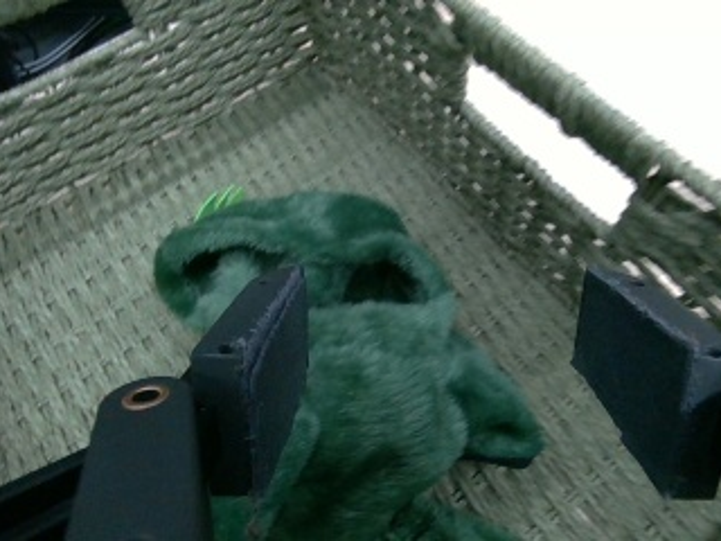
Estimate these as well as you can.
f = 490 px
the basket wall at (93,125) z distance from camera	28.5 cm
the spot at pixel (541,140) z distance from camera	27.7 cm
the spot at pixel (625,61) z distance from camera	29.4 cm
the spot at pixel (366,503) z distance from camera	16.0 cm
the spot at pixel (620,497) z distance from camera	19.0 cm
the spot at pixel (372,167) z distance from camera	28.2 cm
